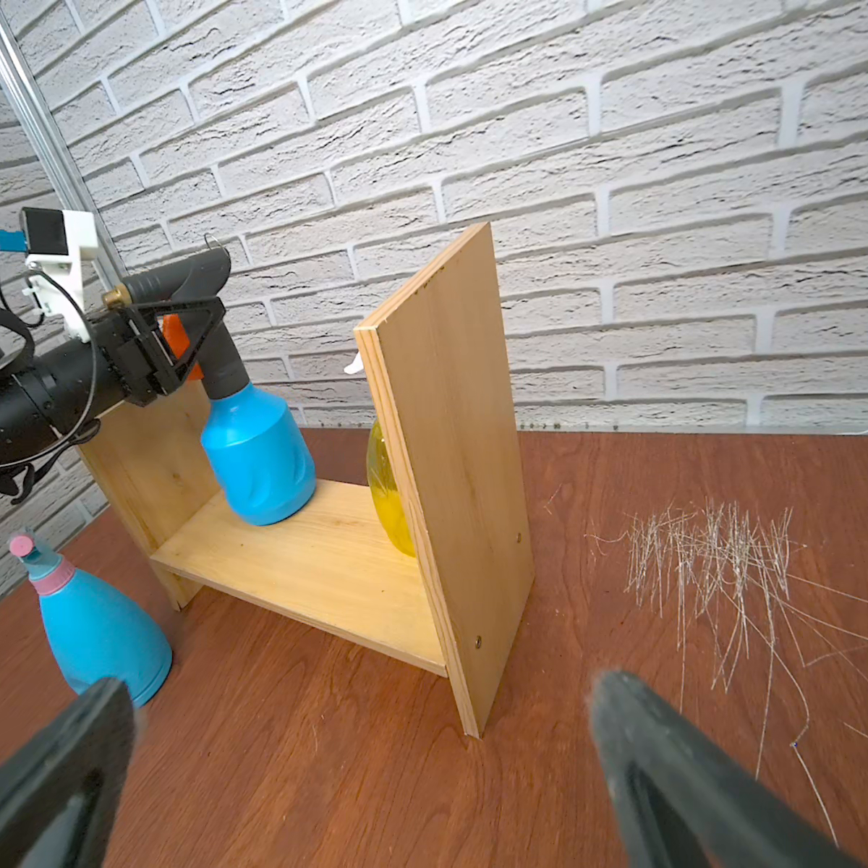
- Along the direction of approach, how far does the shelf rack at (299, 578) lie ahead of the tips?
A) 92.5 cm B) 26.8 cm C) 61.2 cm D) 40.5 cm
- B
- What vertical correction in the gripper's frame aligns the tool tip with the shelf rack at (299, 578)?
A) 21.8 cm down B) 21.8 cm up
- A
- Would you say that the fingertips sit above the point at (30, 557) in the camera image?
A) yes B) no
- B
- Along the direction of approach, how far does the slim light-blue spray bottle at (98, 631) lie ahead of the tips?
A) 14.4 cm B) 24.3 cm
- B
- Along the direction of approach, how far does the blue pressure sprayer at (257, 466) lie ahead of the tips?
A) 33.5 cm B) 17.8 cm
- A
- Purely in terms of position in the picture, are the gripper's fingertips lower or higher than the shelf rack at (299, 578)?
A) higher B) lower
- B
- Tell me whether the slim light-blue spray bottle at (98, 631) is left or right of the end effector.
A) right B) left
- B
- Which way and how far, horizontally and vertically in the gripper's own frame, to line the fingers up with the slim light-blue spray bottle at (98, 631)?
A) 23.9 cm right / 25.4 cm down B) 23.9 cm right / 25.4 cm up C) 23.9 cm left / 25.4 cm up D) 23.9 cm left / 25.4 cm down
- D
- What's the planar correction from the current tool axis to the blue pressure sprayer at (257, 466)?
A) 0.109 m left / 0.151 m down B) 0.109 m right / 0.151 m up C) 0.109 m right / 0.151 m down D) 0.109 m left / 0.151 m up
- A
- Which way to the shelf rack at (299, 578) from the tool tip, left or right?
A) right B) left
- B
